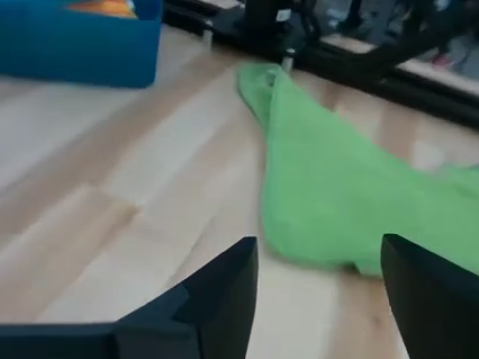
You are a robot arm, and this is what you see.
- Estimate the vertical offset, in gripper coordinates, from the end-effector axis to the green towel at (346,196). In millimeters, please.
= 48 down
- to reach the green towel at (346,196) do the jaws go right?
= Yes
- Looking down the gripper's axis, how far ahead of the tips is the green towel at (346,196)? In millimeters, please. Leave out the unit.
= 171
